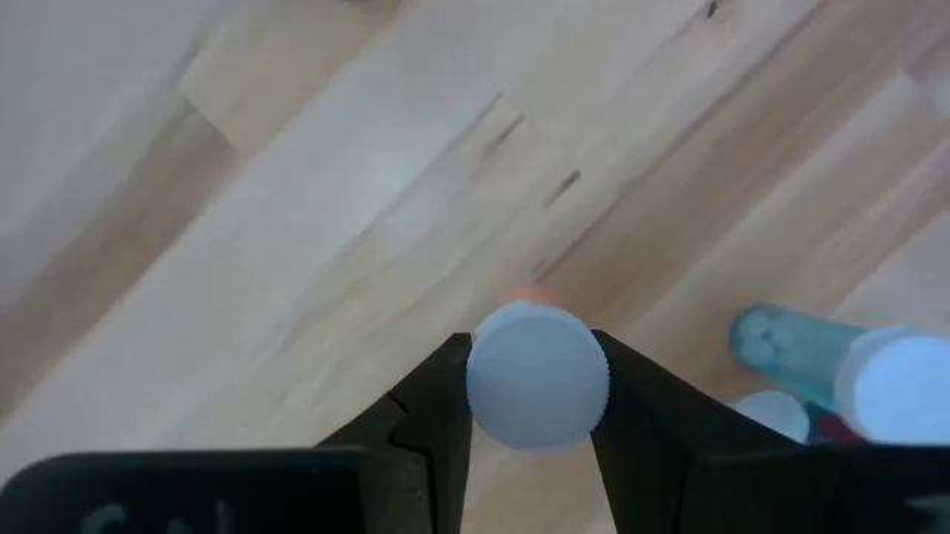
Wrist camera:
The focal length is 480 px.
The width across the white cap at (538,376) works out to 1 inch.
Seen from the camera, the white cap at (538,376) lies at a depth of 3 inches.
